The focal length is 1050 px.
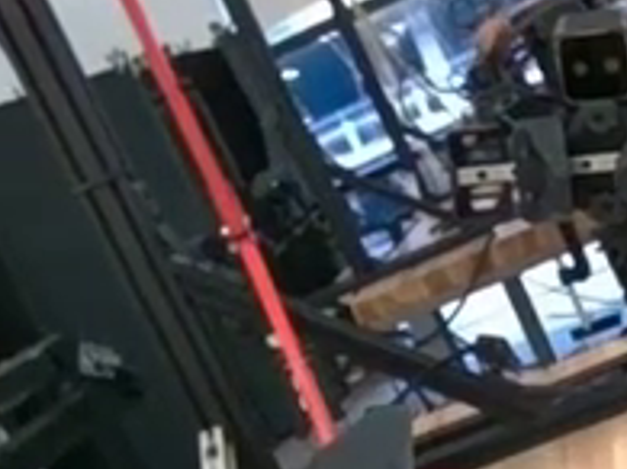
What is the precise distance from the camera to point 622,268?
2.380 feet

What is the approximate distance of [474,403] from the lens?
2.452 ft

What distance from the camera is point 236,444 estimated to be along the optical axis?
2.632 ft

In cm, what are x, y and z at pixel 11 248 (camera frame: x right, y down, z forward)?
(-89.3, 5.0, 339.5)

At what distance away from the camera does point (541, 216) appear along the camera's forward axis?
58.0 cm

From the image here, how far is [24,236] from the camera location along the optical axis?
3.431m

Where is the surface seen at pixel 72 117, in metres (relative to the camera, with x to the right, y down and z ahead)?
(-0.169, -0.084, 0.809)

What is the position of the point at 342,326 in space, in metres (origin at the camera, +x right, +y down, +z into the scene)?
(0.024, 0.069, 0.790)

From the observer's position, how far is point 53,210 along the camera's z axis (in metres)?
3.508

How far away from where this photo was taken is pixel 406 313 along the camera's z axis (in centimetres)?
165.0

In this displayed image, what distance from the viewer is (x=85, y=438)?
0.963 m

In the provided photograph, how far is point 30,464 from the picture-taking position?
906 millimetres
